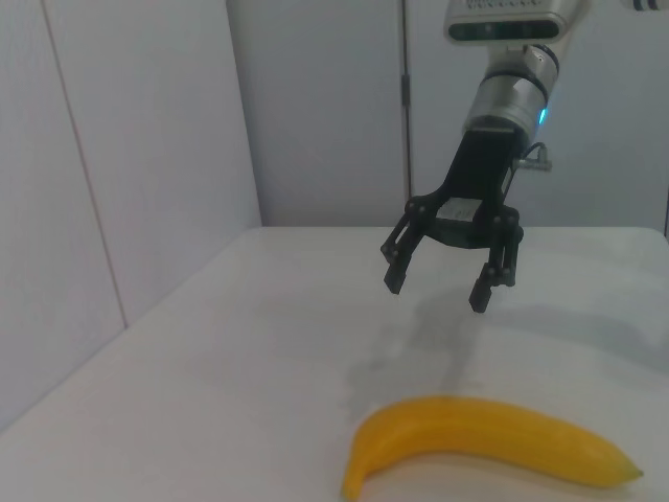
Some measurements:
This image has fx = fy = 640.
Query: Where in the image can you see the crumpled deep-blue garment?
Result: Not visible.
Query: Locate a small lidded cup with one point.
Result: No small lidded cup in view.
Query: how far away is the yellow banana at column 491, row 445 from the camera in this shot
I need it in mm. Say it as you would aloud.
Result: Four hundred forty-eight millimetres.
